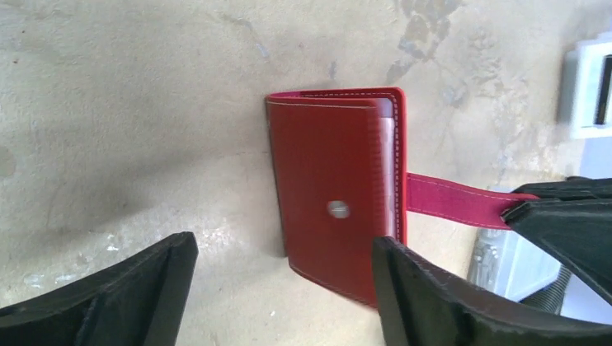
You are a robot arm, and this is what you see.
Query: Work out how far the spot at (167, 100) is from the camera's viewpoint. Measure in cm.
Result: 16.3 cm.
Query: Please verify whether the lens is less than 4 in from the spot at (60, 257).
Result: No.
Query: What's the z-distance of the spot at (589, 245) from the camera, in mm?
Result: 144 mm.
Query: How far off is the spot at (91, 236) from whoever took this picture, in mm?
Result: 151 mm.
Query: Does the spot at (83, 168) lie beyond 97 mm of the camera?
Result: Yes.
